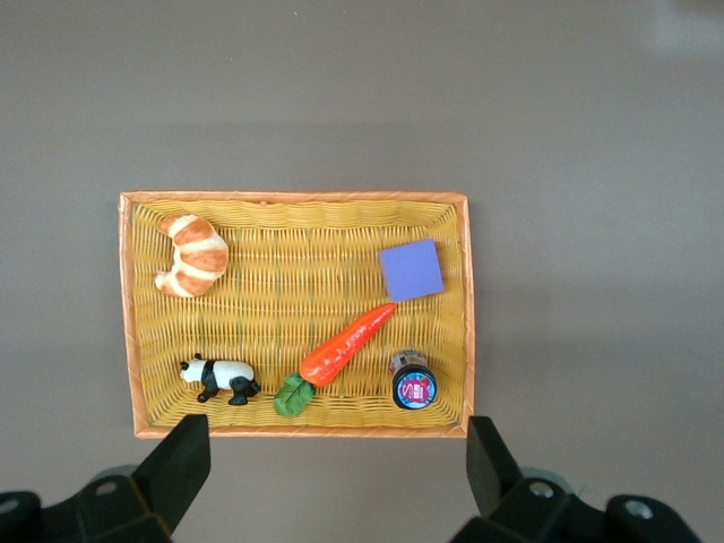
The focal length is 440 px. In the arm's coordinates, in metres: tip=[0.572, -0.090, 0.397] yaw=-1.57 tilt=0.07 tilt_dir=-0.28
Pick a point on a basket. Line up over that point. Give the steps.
Basket: at (302, 276)
Where the gripper would land: (352, 318)
Offset right in the picture ≈ -0.062 m
Offset up in the picture ≈ 0.055 m
Picture right, in the arm's axes = (cos(yaw), sin(yaw)) = (cos(-1.57), sin(-1.57)) = (0.001, -1.000)
Picture up, in the arm's axes = (-sin(yaw), cos(yaw)) = (1.000, 0.001)
Move = offset right × picture right + offset up × picture up = -0.062 × (0.001, -1.000) + 0.055 × (1.000, 0.001) = (0.055, 0.062) m
Goal = tip + move = (0.572, -0.090) + (0.055, 0.062) = (0.627, -0.028) m
Length of the move = √(0.055² + 0.062²) = 0.083 m
Lined up to begin with (within 0.02 m)? 0.083 ≥ 0.02, so no
